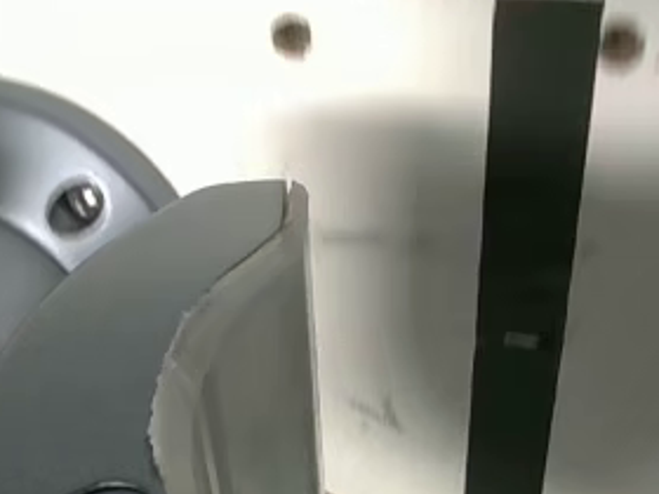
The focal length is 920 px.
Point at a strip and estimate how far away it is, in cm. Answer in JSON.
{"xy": [547, 38], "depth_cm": 17.7}
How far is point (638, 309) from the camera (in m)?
0.20
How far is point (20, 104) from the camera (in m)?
0.20
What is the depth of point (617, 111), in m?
0.18
